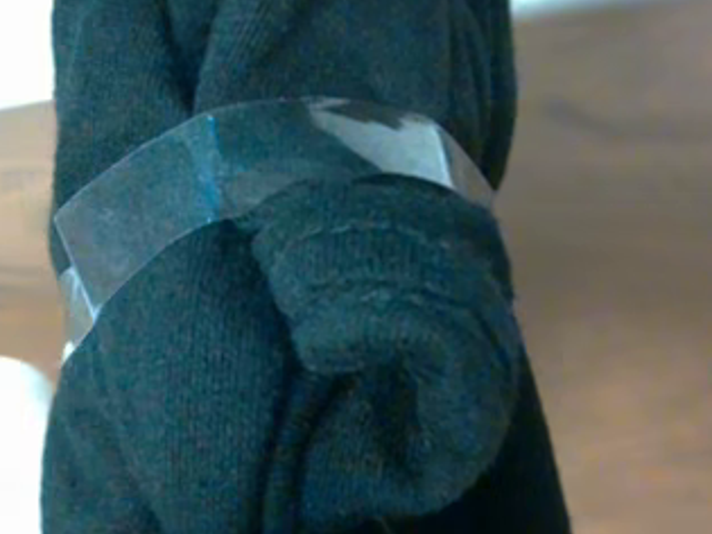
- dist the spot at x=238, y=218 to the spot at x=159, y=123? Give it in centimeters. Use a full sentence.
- Measured in 3D, the distance from the spot at x=238, y=218 to the spot at x=159, y=123 is 2.1 centimetres.
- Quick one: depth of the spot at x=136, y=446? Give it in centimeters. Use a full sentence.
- Relative to the camera, the spot at x=136, y=446 sits at a depth of 7.7 centimetres.
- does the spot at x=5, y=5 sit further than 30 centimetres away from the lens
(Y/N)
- Y
